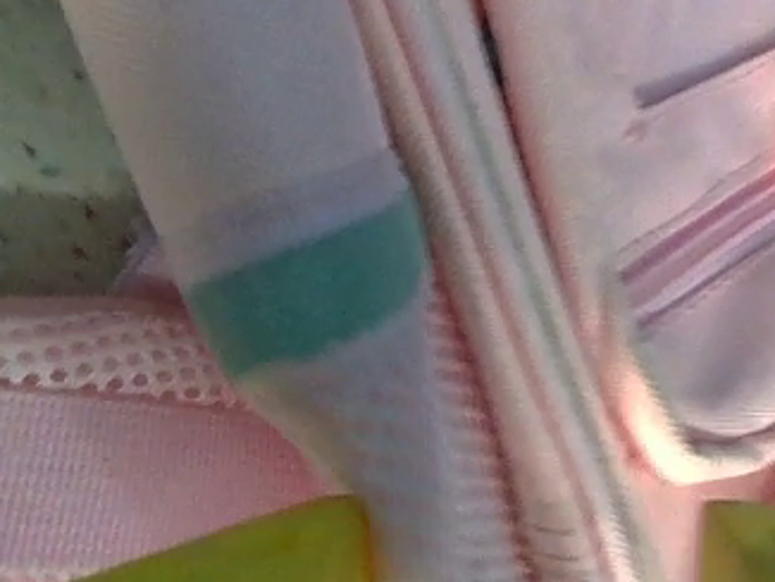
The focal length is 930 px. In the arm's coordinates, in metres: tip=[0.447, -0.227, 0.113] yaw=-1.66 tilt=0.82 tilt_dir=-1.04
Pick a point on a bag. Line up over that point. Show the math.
Bag: pixel (635, 56)
Spot straight below the gripper: (487, 527)
Gap right in the image ≈ 0.050 m
Gap up in the image ≈ 0.057 m
Image right, in the arm's axes = (cos(yaw), sin(yaw)) = (cos(-1.66), sin(-1.66)) = (-0.089, -0.996)
Image up, in the arm's axes = (-sin(yaw), cos(yaw)) = (0.996, -0.089)
Move = gap right * image right + gap up * image up = 0.050 * (-0.089, -0.996) + 0.057 * (0.996, -0.089) = (0.052, -0.055) m
New position = tip + move = (0.447, -0.227) + (0.052, -0.055) = (0.499, -0.282) m
Distance to move = sqrt(0.052^2 + (-0.055)^2) = 0.076 m
Lined up before the move (within 0.02 m)? 0.076 >= 0.02, so no
